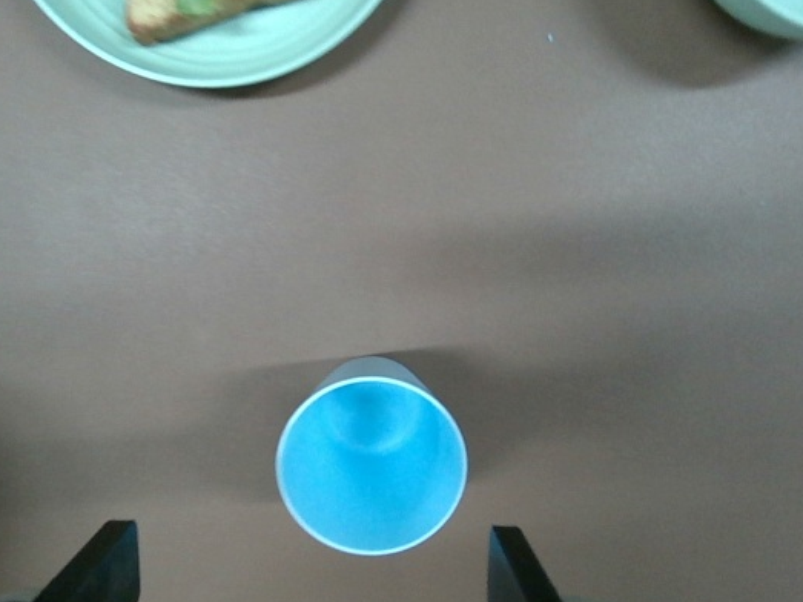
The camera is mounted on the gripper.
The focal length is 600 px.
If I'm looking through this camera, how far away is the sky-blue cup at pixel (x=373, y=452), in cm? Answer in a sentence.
The camera is 32.5 cm from the sky-blue cup at pixel (x=373, y=452).
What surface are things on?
They are on a plain, smooth, brownish-grey surface.
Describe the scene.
A blue cup stands between two dark gripper fingers at the bottom of the view. At the top left is a pale green plate holding what looks like a piece of bread with something green on it. Part of another pale green dish shows in the top right corner.
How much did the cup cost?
Can't tell from the photo.
